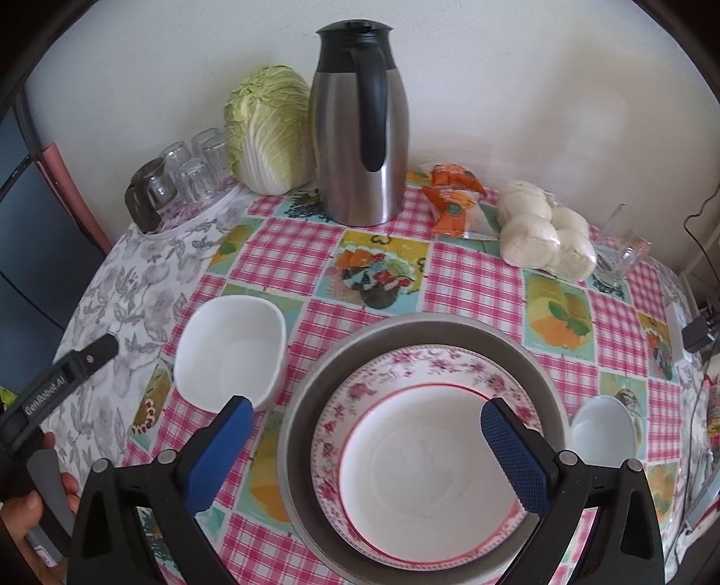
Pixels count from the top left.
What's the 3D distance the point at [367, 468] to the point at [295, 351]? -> 14.0 centimeters
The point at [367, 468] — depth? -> 20.1 centimeters
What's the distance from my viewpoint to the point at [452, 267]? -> 32.5 centimeters
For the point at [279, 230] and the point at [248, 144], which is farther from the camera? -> The point at [279, 230]
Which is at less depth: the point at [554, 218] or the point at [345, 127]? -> The point at [345, 127]
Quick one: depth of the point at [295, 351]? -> 28.2 centimeters
